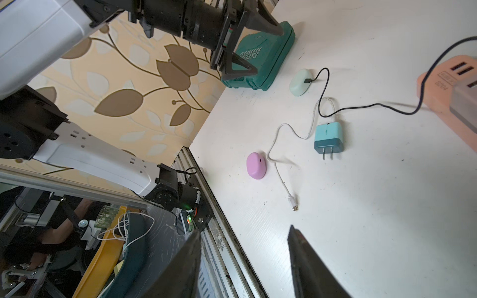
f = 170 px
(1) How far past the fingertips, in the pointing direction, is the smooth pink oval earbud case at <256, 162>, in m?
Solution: 0.256
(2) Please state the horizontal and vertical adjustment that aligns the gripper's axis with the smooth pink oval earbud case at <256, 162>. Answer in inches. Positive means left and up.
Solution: (-1.1, -4.3)
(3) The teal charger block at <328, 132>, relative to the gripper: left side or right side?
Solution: right
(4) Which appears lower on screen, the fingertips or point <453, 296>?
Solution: Point <453, 296>.
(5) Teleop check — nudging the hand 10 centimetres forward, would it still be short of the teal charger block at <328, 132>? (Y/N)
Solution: Y.
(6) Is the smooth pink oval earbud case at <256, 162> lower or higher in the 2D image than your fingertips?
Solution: Higher.
